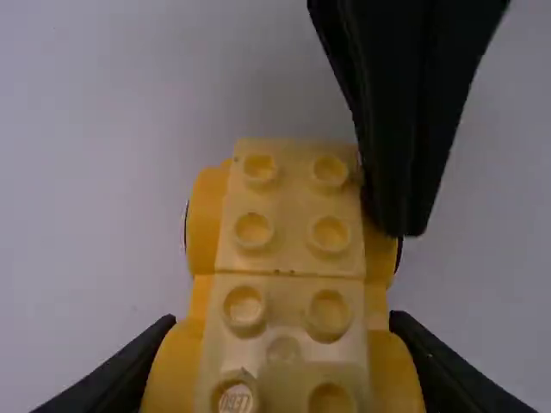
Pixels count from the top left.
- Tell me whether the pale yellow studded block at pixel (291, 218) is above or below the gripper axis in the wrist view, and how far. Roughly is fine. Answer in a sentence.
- In the wrist camera image, the vertical offset of the pale yellow studded block at pixel (291, 218) from the gripper's pointing line is 4 centimeters up.
